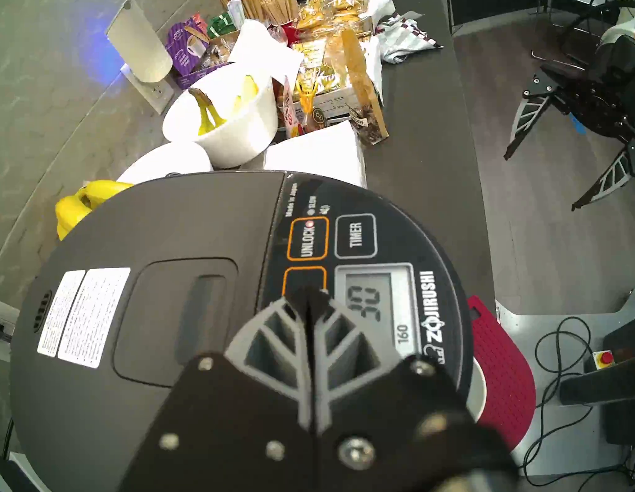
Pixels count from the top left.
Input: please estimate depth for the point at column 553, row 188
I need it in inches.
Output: around 51in
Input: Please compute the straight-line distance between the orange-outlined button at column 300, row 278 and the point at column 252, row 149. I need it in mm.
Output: around 451mm
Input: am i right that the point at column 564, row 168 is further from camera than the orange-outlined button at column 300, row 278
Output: yes
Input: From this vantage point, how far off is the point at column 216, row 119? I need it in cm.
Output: around 45cm
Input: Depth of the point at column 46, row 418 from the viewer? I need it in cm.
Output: around 12cm
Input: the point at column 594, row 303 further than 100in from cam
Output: no
